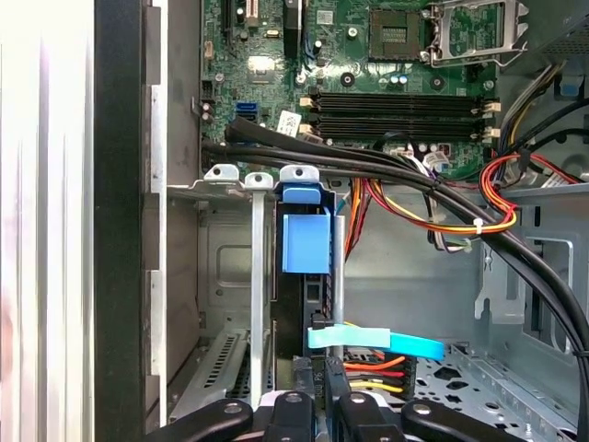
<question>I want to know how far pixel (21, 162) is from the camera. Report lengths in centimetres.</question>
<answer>31.5 cm</answer>
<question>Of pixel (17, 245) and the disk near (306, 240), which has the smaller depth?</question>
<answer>the disk near (306, 240)</answer>
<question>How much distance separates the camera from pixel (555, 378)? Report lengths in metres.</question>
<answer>0.233 m</answer>
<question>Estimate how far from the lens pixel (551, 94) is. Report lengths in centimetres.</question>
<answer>31.2 cm</answer>
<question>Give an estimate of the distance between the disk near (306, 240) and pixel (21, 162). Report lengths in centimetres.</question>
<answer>29.4 cm</answer>
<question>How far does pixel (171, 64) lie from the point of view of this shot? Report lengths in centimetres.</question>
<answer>22.9 cm</answer>
